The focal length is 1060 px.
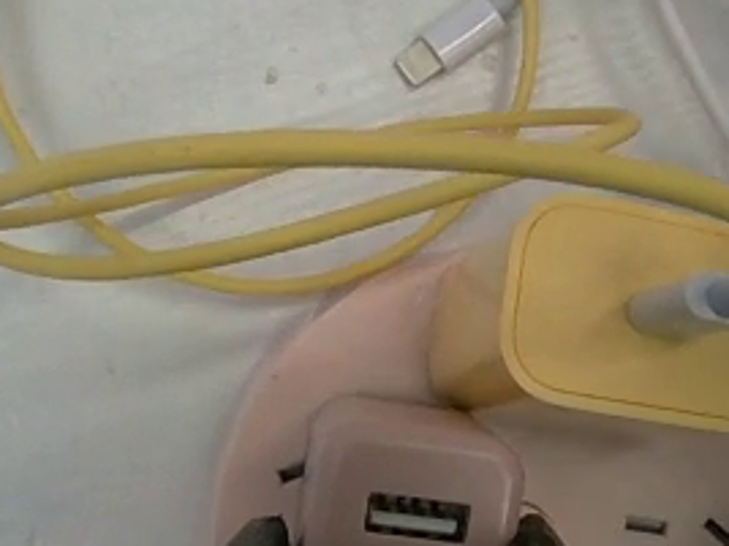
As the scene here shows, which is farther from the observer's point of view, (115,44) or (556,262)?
(115,44)

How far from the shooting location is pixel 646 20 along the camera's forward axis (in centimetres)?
21.2

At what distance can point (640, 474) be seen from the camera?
0.569 ft

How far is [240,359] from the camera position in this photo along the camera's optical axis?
197 mm

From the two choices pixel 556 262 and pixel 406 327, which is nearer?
pixel 556 262

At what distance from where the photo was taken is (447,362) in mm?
156

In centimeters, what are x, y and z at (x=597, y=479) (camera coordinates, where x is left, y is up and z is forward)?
(-3.9, -3.5, 17.3)

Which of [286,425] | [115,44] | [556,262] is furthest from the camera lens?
[115,44]

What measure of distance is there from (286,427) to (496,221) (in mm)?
58

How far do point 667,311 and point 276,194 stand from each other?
0.095 metres

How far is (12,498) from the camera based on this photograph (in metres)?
0.190

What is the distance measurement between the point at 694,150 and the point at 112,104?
112 millimetres

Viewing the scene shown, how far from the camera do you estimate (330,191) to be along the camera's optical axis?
0.201 meters

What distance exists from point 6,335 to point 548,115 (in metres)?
0.105

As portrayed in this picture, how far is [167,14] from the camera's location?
0.200m

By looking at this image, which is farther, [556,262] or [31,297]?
[31,297]

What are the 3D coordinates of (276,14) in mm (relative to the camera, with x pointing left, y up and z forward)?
(16, 47, 202)

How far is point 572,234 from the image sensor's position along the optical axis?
0.423 feet

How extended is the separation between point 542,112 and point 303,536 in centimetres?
10.2

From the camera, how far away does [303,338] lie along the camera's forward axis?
180 millimetres

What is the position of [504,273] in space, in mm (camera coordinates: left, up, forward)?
(-17, 0, 129)

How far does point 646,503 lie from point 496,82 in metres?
0.086

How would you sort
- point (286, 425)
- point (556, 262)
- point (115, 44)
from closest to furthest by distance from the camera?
point (556, 262), point (286, 425), point (115, 44)
